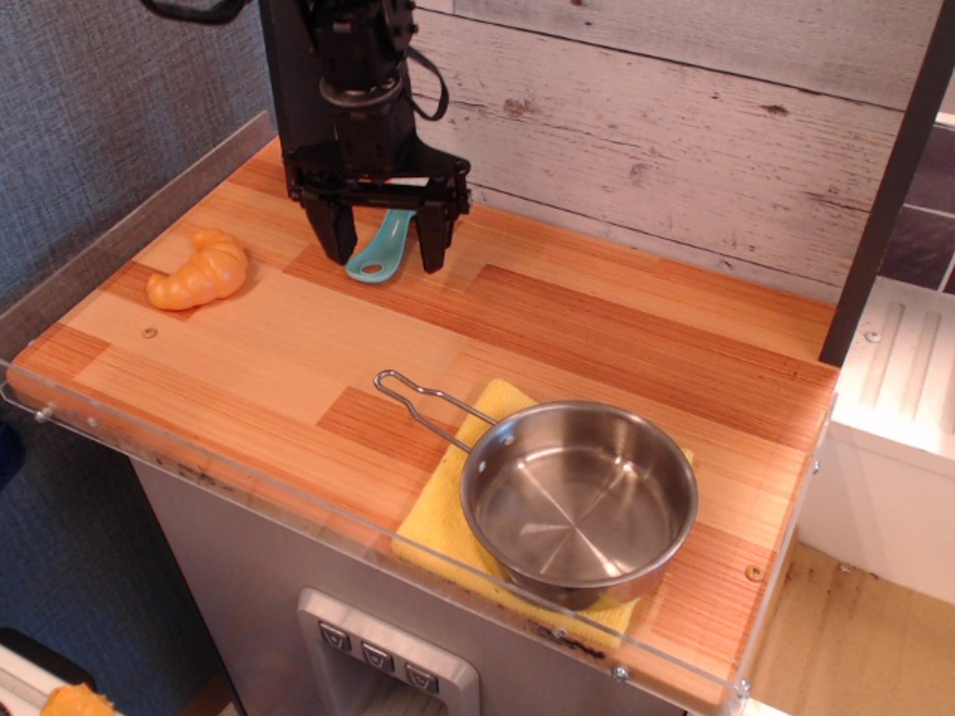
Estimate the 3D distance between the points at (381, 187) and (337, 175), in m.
0.030
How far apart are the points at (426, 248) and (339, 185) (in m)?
0.058
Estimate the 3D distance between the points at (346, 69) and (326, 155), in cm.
6.3
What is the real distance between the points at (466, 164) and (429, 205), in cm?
2.9
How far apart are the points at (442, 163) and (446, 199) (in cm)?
1.9
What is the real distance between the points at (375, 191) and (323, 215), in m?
0.033
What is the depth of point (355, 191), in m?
0.494
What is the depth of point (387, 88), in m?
0.442
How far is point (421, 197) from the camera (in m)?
0.488
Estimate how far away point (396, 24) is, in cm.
42.0
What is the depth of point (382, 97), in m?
0.437
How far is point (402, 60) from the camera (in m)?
0.436
